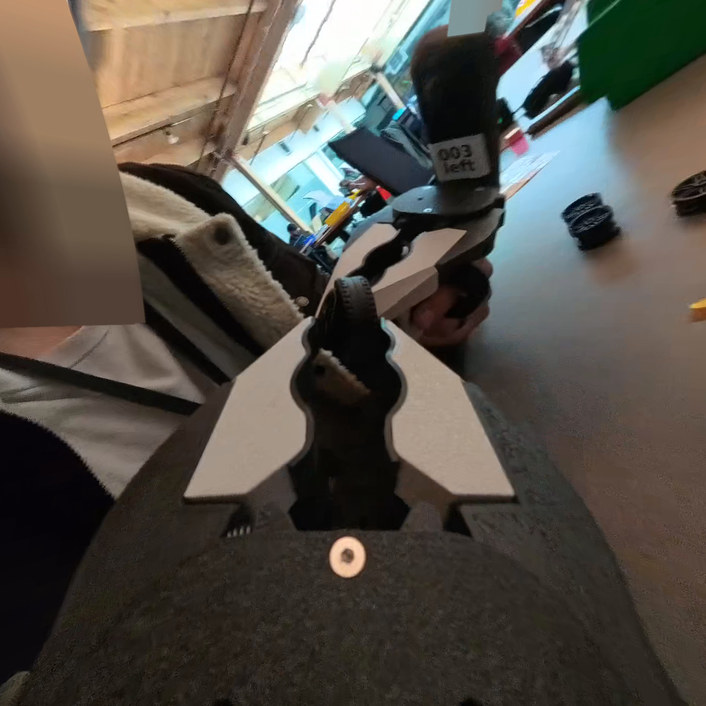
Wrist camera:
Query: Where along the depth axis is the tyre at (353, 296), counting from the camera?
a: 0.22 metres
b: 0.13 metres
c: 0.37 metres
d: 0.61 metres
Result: b
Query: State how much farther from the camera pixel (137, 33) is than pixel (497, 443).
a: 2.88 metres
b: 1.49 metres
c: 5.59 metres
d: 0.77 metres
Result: a
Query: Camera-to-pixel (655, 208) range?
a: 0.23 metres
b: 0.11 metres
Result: a
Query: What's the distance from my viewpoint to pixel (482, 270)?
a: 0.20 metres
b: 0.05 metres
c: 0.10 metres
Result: a
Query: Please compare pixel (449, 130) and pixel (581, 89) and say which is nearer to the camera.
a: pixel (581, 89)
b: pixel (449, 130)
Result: b
